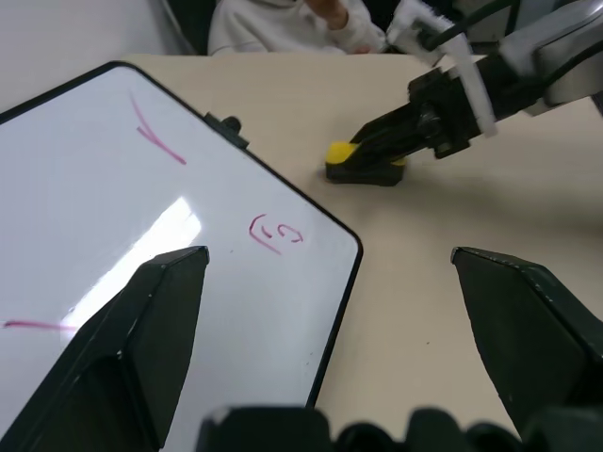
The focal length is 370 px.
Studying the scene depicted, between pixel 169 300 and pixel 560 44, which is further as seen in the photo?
pixel 560 44

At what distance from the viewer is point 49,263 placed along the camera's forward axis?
0.152m

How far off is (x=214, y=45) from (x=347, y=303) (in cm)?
80.2

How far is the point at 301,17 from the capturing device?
0.869m

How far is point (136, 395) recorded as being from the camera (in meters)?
0.062

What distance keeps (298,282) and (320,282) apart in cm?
1.6

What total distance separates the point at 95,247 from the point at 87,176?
0.130 feet

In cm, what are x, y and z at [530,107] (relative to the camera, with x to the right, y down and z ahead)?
(16.5, -8.7, 26.5)

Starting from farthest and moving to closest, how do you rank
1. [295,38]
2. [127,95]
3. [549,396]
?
[295,38] → [127,95] → [549,396]

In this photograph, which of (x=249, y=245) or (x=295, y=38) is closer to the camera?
(x=249, y=245)

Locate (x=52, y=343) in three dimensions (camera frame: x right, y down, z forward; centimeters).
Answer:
(-9.4, 4.3, 13.9)

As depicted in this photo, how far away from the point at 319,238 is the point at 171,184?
0.094m

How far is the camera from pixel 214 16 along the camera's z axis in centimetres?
82.9

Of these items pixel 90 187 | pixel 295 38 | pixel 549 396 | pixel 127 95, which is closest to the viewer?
pixel 549 396

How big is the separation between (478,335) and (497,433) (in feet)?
0.140

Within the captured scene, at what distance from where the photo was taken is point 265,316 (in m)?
0.190

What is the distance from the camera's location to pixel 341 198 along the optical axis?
0.317 metres

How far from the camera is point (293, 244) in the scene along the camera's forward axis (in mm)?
224

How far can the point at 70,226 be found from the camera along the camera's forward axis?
0.164 meters

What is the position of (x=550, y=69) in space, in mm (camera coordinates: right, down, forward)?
(164, -105, 241)

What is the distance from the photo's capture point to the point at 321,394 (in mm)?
194

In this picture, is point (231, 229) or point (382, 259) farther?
point (382, 259)
